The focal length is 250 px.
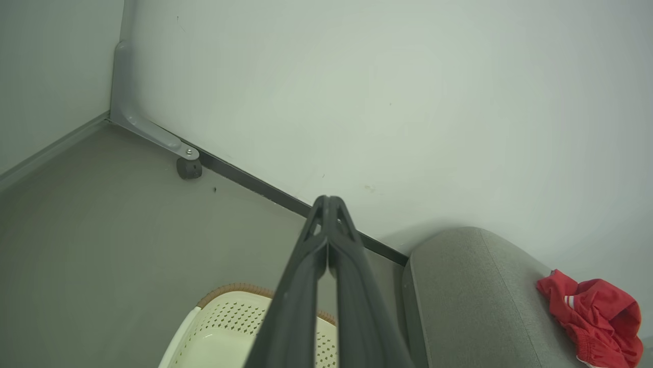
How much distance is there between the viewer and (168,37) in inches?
19.58

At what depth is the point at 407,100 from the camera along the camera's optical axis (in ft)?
1.775

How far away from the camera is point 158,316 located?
44.4cm

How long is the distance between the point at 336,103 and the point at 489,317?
56.8 cm

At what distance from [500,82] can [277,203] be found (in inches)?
25.36

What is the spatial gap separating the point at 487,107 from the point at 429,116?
0.122m

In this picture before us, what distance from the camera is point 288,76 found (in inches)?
20.95

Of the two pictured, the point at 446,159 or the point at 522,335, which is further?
the point at 446,159

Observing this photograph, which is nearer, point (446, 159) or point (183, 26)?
point (183, 26)

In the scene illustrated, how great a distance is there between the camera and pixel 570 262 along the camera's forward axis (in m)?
0.819

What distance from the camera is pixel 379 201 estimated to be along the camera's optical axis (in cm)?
74.6

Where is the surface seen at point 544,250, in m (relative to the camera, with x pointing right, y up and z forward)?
(0.720, -0.184, 0.799)

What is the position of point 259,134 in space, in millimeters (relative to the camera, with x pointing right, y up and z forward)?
(-179, 157, 632)

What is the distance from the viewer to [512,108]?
526mm

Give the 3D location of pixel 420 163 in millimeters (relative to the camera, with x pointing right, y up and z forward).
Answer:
(237, 83, 642)

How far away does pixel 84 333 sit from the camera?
37.2 centimetres

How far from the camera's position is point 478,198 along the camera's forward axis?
2.276 ft

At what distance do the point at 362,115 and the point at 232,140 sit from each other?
347mm

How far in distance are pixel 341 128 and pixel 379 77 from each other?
0.460 ft

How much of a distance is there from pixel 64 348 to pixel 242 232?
1.258 feet

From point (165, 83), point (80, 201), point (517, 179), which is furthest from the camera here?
point (517, 179)

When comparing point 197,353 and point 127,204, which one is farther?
point 127,204

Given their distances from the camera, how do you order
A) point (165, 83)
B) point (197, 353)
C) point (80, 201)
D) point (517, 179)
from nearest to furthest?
point (197, 353), point (80, 201), point (165, 83), point (517, 179)
